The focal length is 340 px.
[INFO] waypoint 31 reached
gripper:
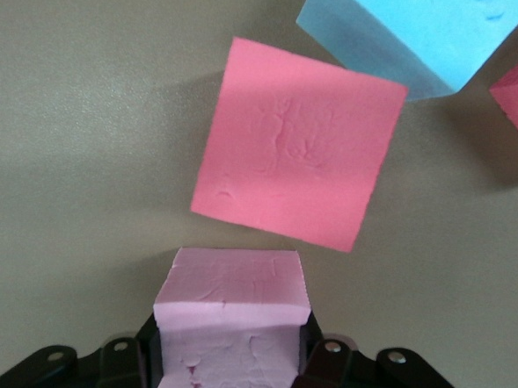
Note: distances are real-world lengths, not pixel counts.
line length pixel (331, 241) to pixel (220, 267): 58 mm
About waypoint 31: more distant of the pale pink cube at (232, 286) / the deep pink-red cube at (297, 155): The pale pink cube
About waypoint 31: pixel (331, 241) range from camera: 121 mm
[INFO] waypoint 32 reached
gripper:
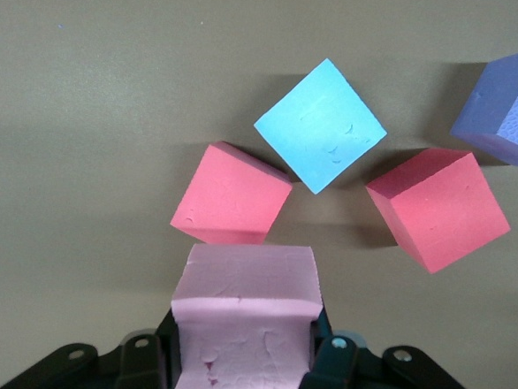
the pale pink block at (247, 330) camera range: 129 mm
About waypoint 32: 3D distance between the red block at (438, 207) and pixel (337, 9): 162 mm
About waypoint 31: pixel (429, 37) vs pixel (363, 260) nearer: Pixel (429, 37)
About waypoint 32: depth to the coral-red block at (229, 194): 221 mm
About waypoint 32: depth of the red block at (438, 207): 219 mm
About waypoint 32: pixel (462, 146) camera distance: 270 mm
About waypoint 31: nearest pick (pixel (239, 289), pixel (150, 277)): Pixel (239, 289)
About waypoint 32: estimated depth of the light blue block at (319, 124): 212 mm
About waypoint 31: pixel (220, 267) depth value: 156 mm
